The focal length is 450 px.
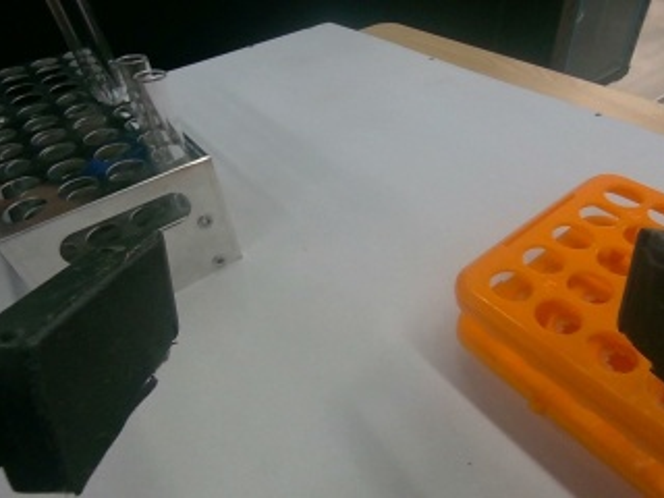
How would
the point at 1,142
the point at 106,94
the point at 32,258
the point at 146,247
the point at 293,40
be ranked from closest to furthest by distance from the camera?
the point at 146,247
the point at 32,258
the point at 1,142
the point at 106,94
the point at 293,40

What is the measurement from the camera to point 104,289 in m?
0.063

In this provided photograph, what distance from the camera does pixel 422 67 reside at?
1.582 ft

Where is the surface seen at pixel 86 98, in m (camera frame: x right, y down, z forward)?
(-0.160, -0.099, 0.306)

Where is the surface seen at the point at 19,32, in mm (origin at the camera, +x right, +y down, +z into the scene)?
(-439, -306, 666)

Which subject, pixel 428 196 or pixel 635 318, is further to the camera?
pixel 428 196

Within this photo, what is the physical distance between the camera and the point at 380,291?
25.3 centimetres

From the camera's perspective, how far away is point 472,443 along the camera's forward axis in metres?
0.185

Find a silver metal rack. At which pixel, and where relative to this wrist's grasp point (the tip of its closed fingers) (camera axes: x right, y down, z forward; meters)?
(81, 173), offset (-0.143, -0.045, 0.126)

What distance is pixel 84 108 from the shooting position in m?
0.297

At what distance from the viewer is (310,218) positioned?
0.308 metres

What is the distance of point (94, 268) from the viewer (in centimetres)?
6.8

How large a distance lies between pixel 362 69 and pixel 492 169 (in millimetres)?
227

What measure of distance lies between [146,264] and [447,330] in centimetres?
18.3

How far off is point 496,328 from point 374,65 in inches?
15.63

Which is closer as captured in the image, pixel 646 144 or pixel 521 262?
pixel 521 262

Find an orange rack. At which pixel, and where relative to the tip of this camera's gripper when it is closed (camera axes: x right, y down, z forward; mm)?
[567, 320], offset (76, 22, 60)

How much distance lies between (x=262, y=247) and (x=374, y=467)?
0.154m

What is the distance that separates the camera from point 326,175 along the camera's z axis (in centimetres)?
34.6
